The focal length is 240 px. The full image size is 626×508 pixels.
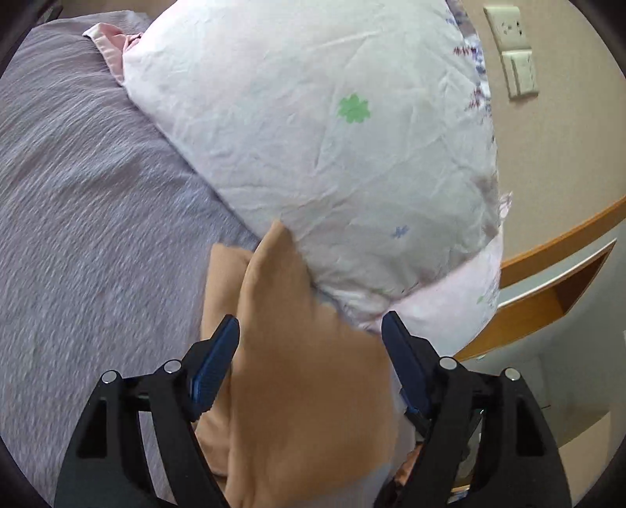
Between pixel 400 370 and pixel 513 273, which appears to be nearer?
pixel 400 370

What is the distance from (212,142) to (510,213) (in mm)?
667

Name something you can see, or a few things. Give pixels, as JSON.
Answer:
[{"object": "tan cloth garment", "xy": [305, 375]}, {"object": "purple bedspread", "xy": [86, 218]}, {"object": "wooden shelf", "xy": [548, 297]}]

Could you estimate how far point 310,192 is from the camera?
205 mm

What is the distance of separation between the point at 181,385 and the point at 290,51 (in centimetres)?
19.3

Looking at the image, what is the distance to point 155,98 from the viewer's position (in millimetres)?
127

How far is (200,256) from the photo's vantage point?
0.547 ft

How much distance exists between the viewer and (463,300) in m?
0.463

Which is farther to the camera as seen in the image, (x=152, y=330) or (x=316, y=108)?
(x=316, y=108)

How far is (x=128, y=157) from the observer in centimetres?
12.0

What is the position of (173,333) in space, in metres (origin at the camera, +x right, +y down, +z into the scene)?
(-0.086, 0.050, 0.126)

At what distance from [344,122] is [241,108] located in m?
0.078

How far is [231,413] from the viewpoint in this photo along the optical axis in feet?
0.421

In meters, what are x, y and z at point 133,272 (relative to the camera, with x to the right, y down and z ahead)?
(-0.105, 0.011, 0.112)

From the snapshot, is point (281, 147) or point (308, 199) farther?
point (308, 199)

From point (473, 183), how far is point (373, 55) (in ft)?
0.700

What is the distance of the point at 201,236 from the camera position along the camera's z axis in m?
0.173

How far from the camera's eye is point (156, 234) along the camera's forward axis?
13.5cm
